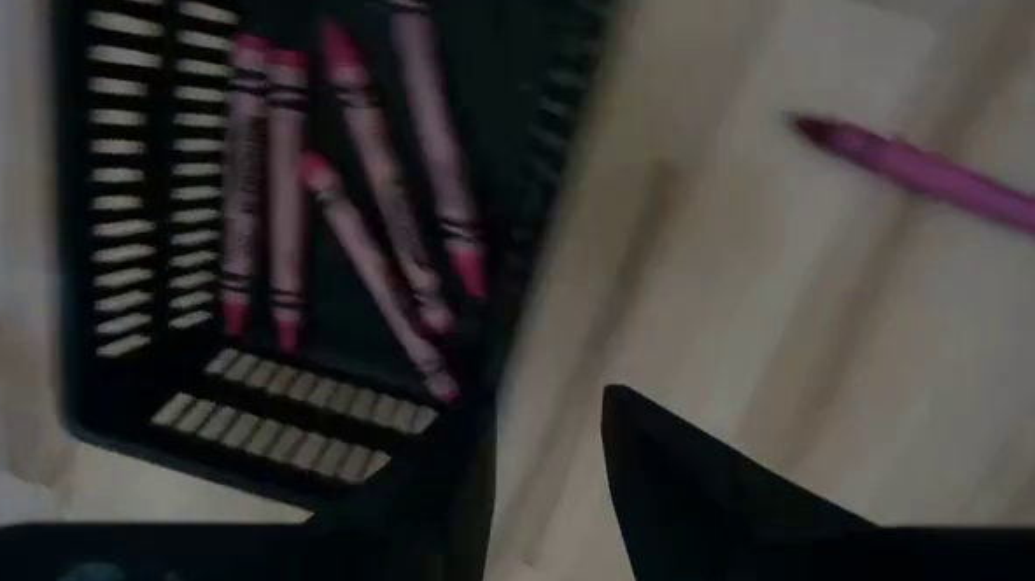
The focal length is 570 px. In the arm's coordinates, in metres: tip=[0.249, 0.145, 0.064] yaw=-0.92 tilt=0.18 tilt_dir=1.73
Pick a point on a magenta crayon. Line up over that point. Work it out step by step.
Magenta crayon: pixel (943, 170)
Where the gripper would land: (577, 315)
Offset right in the image ≈ 0.095 m
Offset up in the image ≈ 0.044 m
Image right, in the arm's axes = (cos(yaw), sin(yaw)) = (cos(-0.92), sin(-0.92)) = (0.606, -0.796)
Image up, in the arm's axes = (-sin(yaw), cos(yaw)) = (0.796, 0.606)
Move = offset right · image right + offset up · image up = 0.095 · (0.606, -0.796) + 0.044 · (0.796, 0.606) = (0.093, -0.049) m
New position = tip + move = (0.249, 0.145) + (0.093, -0.049) = (0.342, 0.096) m
Length of the move = √(0.093² + (-0.049)²) = 0.105 m
Already lined up (within 0.02 m)? 0.105 ≥ 0.02, so no
